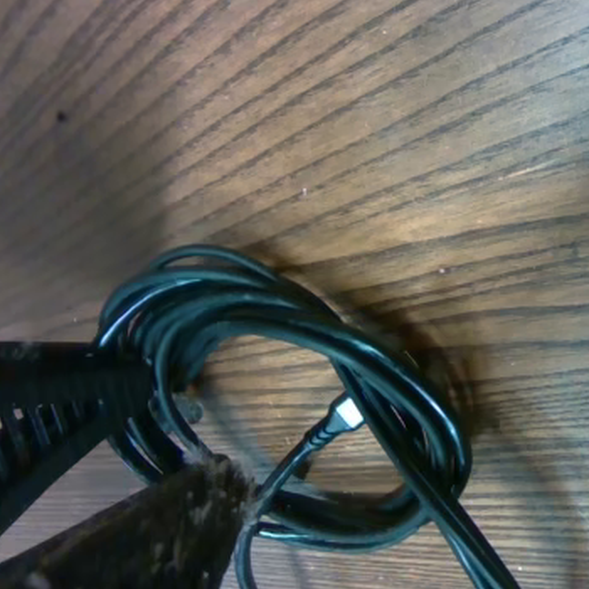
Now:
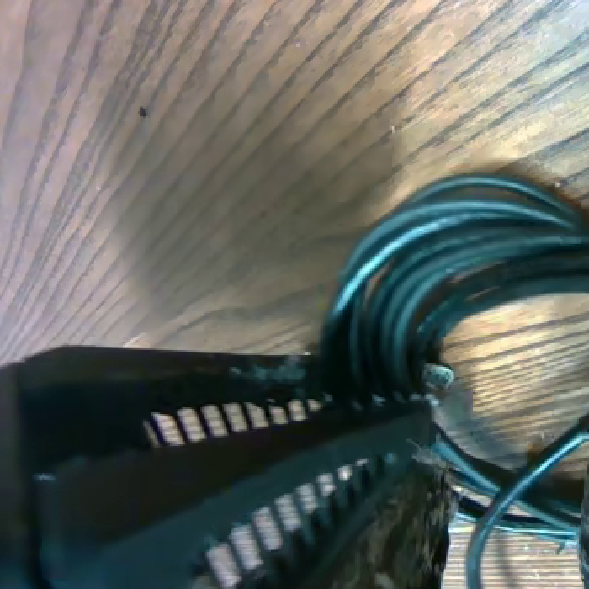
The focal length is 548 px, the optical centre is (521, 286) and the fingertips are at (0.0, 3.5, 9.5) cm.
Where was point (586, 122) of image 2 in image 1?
[471, 225]
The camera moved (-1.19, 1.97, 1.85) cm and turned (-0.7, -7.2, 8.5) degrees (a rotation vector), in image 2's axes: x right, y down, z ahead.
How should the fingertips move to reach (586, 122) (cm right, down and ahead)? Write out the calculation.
In image 1: (471, 225)
Lens distortion: small
With the camera's turn undone = (471, 225) rotated by (0.7, 7.2, -8.5) degrees = (531, 221)
Disparity in y = 221 − 122 = 99 px
Pixels from centre = 221 − 286 = -65 px
Depth = (focal length × move down − pixels from centre × move ahead) / disparity = (548 × 1.97 − (-65) × 1.85) / 99 = (1079.56 − (-120.25)) / 99 = 1199.81 / 99 = 12.1 cm
Right of the camera = (x − centre x) × depth / focal length = (586 − 521) × 12.1 / 548 = 1.4 cm
Down from the camera = (y − centre y) × depth / focal length = (122 − 286) × 12.1 / 548 = -3.6 cm
From the fingertips = (right, down, depth) − fingertips = (1.4, -3.6, 12.1) − (0.0, 3.5, 9.5) = (1.4, -7.1, 2.6) cm
Between the fingers? no
